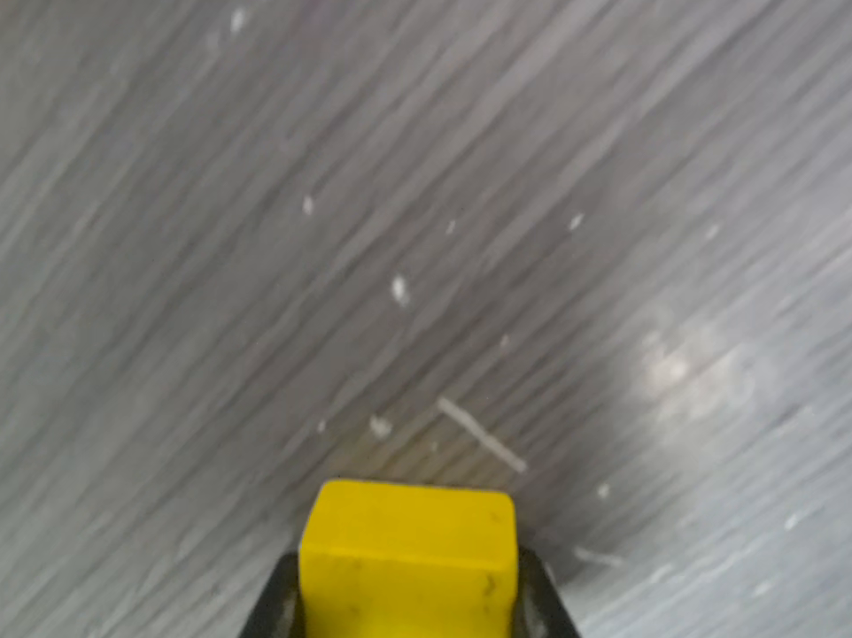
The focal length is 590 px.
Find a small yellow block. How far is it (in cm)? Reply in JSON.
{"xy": [411, 558], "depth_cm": 8.0}
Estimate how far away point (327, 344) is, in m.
0.090
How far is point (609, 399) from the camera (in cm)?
8.6
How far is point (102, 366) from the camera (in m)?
0.096
